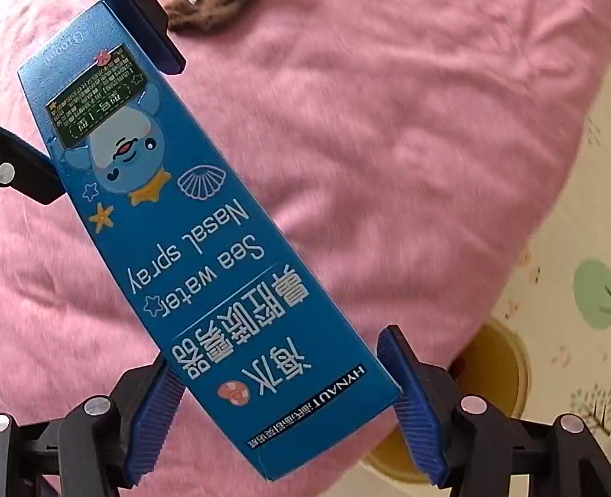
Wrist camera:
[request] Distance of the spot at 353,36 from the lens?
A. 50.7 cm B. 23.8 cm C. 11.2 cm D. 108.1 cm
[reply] B. 23.8 cm
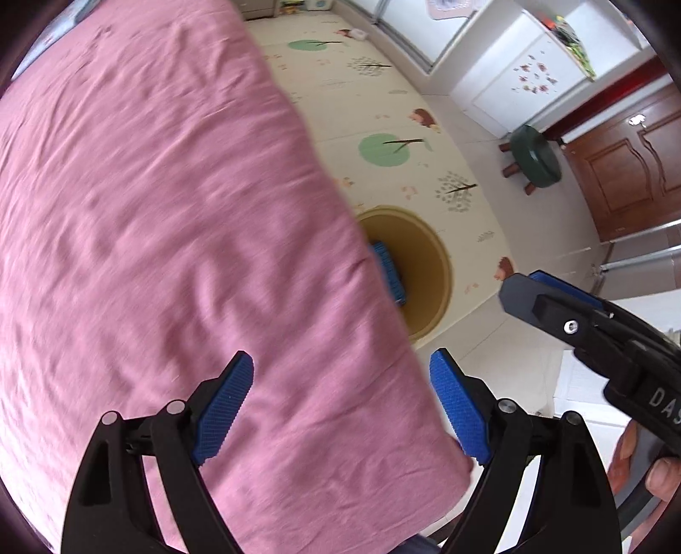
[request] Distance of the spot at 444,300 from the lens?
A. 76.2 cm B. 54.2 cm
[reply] B. 54.2 cm
